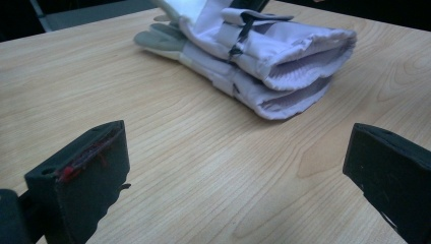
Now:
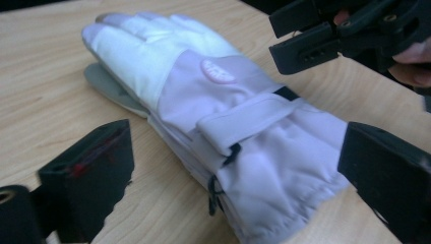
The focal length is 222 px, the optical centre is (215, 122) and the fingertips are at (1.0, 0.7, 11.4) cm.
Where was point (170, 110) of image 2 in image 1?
[205, 27]
